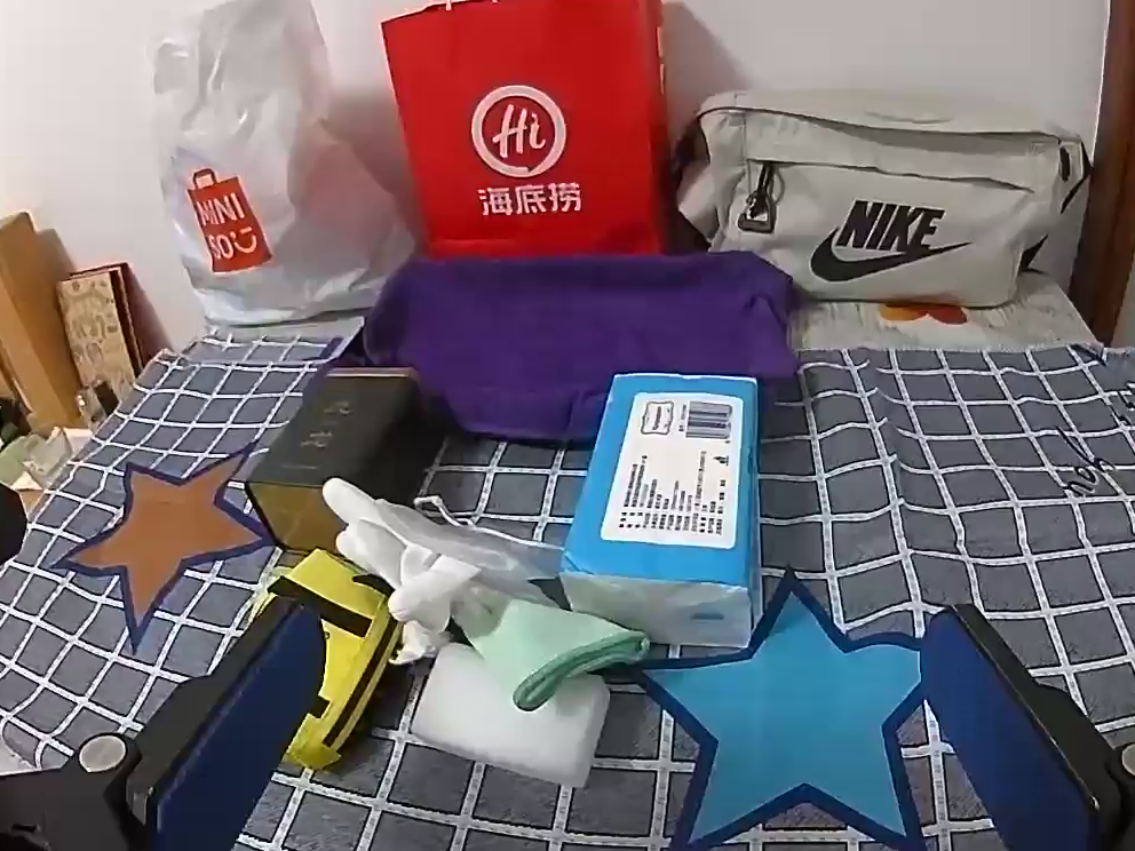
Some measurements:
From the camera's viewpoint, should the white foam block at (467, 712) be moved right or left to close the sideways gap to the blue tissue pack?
right
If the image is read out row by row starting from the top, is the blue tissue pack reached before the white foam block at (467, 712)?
yes
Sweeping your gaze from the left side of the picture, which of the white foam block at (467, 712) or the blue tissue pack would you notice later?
the blue tissue pack
